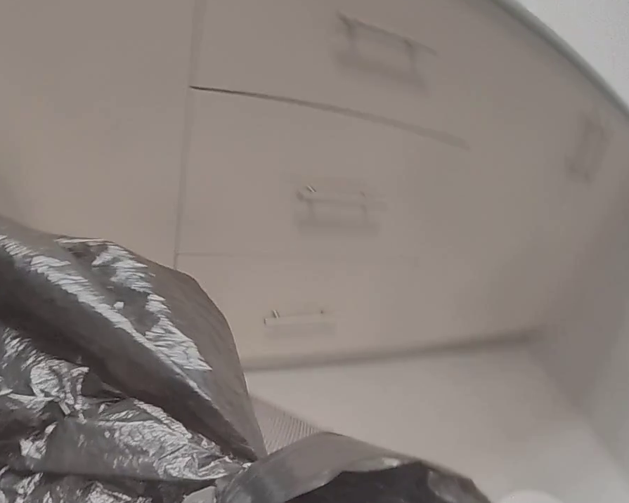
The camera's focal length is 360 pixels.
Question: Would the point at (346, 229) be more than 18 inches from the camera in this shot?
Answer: Yes

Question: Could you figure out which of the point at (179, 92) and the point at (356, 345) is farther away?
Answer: The point at (356, 345)

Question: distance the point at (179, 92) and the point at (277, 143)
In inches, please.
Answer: 5.5 inches

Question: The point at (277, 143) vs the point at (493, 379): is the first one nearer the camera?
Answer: Yes

